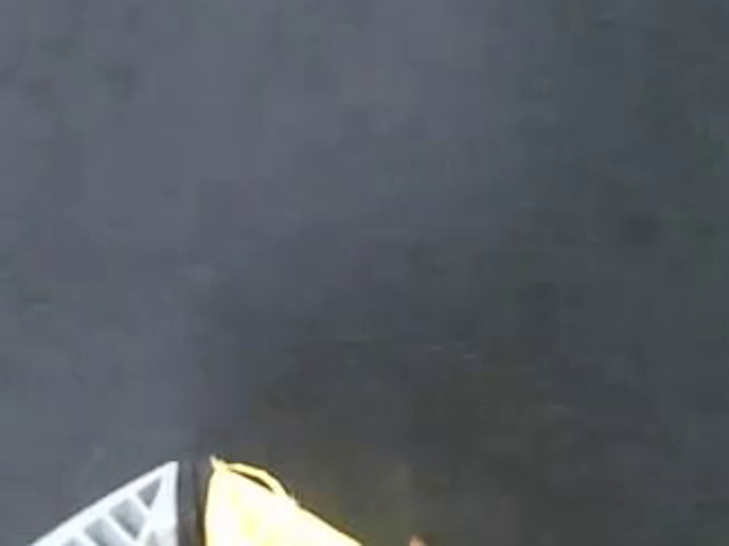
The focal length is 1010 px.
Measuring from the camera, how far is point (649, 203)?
15.1 cm

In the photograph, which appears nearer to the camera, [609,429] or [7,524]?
[7,524]

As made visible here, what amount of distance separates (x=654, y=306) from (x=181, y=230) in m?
0.069

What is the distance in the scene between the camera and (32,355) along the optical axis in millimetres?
131

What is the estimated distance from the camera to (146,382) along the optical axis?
135mm

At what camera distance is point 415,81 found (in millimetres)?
142

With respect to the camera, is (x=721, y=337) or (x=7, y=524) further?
(x=721, y=337)

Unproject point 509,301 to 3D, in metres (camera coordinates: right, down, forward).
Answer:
(0.020, 0.004, 0.147)

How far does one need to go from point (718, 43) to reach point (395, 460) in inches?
2.92

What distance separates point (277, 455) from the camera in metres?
0.140

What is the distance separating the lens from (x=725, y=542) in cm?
15.7

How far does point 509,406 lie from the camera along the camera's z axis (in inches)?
5.81

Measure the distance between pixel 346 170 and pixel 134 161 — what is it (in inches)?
1.13

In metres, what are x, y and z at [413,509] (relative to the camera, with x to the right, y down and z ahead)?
(0.007, 0.034, 0.145)

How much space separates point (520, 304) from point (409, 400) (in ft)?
0.068

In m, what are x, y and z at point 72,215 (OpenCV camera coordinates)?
(-0.038, -0.008, 0.131)

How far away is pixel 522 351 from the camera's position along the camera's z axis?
148 mm

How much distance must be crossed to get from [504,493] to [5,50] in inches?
3.62

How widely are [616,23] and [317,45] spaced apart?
0.042 metres

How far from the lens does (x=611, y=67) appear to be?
14.9 centimetres
